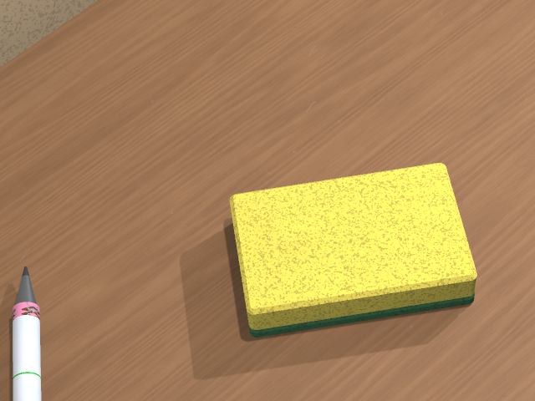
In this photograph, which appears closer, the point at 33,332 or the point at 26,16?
the point at 33,332

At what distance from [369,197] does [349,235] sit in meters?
0.02

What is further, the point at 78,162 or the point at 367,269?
the point at 78,162

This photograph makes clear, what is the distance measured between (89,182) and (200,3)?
0.14 metres

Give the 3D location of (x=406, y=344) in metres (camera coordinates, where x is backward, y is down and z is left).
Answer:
(-0.603, 0.068, -0.066)

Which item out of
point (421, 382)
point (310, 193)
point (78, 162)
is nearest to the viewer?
point (421, 382)

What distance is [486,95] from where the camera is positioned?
0.69 m

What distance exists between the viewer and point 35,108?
2.318 feet

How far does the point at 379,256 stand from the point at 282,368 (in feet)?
0.23

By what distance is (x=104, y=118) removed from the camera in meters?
0.70

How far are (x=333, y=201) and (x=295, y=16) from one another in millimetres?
154

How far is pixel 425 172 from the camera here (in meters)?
0.63

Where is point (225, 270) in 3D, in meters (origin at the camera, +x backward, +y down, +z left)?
(-0.635, 0.035, 0.021)

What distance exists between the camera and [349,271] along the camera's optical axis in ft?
1.97

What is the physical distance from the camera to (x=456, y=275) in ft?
1.96

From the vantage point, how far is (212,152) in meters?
0.68

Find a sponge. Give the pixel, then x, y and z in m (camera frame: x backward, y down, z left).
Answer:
(351,250), at (-0.608, 0.024, -0.040)

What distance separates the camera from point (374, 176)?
0.63m
